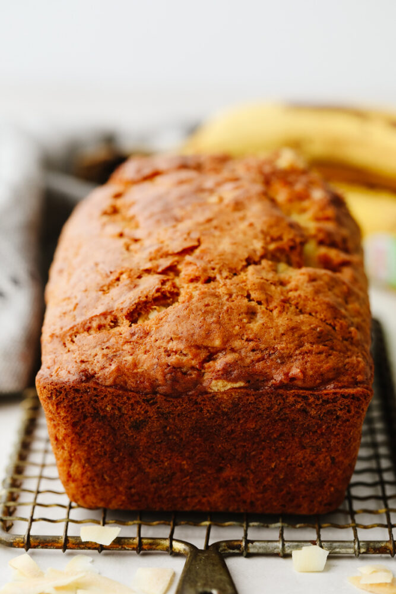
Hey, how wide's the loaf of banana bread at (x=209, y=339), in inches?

4.7 in

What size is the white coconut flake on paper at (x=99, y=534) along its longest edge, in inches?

0.5 in

